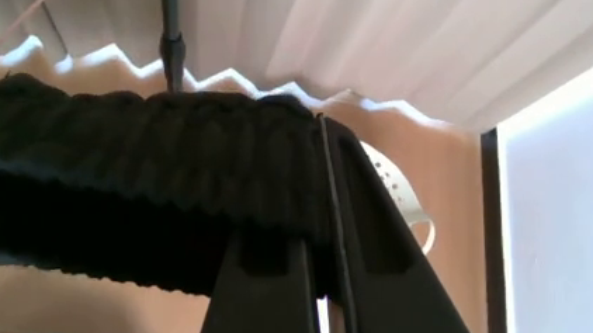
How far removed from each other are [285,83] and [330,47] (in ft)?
0.86

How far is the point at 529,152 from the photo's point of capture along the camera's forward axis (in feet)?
4.46

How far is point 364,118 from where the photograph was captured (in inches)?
61.04

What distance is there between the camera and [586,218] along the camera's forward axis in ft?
3.70

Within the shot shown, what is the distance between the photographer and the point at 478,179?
1.57m

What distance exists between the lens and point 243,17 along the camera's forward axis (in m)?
1.19

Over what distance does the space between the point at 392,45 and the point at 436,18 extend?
14.6 centimetres

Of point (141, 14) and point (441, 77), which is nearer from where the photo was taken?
point (141, 14)

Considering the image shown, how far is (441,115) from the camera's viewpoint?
157.0 centimetres

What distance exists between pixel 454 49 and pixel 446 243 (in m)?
0.61

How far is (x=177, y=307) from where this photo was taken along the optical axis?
1.23 meters

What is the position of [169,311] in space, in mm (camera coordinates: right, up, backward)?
(-344, -390, -1223)

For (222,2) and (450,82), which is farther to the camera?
(450,82)

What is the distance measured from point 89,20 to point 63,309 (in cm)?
77.2

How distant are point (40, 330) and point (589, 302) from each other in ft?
4.37

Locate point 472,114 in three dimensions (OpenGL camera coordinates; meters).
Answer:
(0.579, 0.173, -1.535)

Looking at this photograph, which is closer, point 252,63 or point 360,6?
point 360,6

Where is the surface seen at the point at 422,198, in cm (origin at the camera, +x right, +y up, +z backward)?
(40.2, -10.3, -150.0)

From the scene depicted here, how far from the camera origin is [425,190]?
4.966 ft

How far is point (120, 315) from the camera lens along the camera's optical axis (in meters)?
1.19

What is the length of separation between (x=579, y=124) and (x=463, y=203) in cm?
44.5
